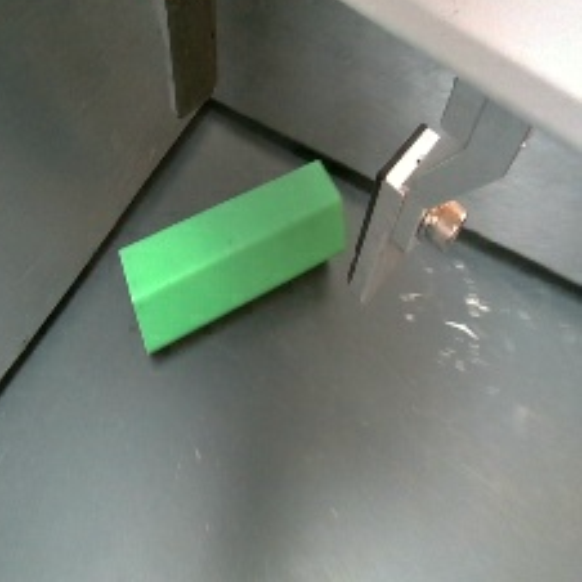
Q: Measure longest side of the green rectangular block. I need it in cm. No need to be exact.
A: about 10 centimeters
